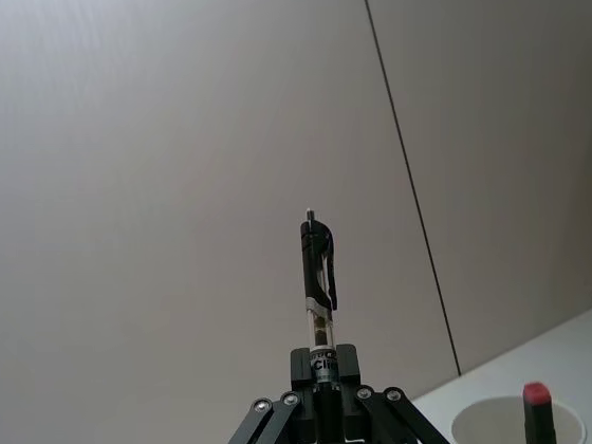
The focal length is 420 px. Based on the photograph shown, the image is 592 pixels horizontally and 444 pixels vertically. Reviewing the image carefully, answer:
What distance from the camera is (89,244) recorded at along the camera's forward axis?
17.07 inches

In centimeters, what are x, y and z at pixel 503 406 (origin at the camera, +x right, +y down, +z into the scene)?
(16.4, 14.5, 32.1)

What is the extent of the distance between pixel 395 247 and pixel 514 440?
288 millimetres

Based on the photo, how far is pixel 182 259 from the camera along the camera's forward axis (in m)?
0.466

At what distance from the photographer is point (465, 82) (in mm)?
628

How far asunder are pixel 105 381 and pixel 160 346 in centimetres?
6.2

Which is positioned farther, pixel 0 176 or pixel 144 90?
pixel 144 90

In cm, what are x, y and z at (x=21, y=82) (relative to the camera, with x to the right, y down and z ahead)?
(-27.4, -13.9, 41.9)

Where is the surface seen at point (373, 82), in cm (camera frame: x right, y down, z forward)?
(10.8, -19.2, 57.2)

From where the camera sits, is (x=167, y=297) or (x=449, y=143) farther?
(x=449, y=143)

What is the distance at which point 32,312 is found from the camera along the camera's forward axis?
0.411m

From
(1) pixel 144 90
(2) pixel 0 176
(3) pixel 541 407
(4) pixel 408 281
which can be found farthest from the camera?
(4) pixel 408 281

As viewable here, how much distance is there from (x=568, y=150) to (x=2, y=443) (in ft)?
2.850

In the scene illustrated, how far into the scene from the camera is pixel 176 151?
1.542 feet

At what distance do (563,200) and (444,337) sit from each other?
0.332 meters

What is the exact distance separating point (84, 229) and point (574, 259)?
2.443 ft

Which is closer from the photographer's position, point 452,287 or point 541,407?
point 541,407

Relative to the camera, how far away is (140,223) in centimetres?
45.3

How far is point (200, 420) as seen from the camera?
1.523 ft

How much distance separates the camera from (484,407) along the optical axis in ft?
1.064

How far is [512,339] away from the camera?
63.7 centimetres

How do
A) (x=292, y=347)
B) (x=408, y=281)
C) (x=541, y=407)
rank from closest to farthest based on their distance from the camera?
(x=541, y=407) → (x=292, y=347) → (x=408, y=281)

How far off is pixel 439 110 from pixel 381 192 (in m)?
0.163
